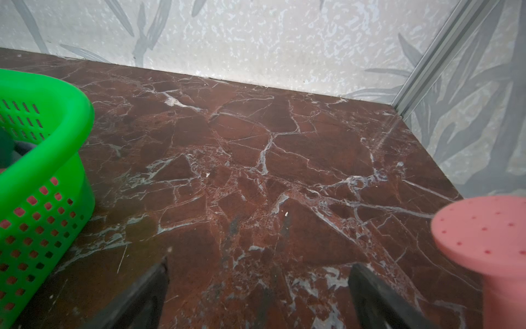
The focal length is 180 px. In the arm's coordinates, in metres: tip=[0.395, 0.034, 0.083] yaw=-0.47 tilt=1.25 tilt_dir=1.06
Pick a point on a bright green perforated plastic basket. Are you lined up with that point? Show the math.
Bright green perforated plastic basket: pixel (46, 111)
Where the gripper would land if it went straight down: (244, 303)
Error right in the image ~ -0.166 m
Error up in the image ~ 0.103 m
Image right, in the arm's axes = (cos(yaw), sin(yaw)) = (cos(-0.47), sin(-0.47)) = (0.892, -0.453)
Image up, in the arm's axes = (-sin(yaw), cos(yaw)) = (0.453, 0.892)
Move = error right * image right + error up * image up = -0.166 * (0.892, -0.453) + 0.103 * (0.453, 0.892) = (-0.101, 0.167) m
Target = tip + move = (0.395, 0.034) + (-0.101, 0.167) = (0.294, 0.201) m
Length of the move = sqrt((-0.101)**2 + 0.167**2) = 0.195 m
Lined up (within 0.02 m)? 0.195 >= 0.02, so no
